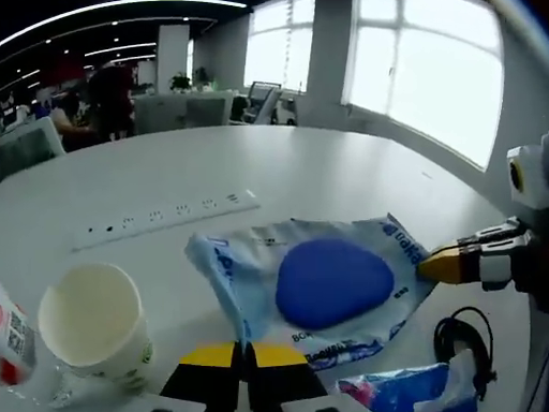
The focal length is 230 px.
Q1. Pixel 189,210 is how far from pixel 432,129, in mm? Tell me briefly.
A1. The distance from pixel 432,129 to pixel 189,210 is 2428 mm.

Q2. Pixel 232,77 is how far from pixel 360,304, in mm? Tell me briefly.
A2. The distance from pixel 360,304 to pixel 232,77 is 5364 mm.

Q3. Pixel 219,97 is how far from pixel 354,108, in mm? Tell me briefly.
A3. The distance from pixel 354,108 to pixel 219,97 is 2141 mm.

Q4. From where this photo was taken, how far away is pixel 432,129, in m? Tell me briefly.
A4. The estimated depth of pixel 432,129 from the camera is 1.809 m.

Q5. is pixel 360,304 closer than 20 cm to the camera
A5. Yes.

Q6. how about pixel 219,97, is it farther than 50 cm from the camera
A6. Yes.

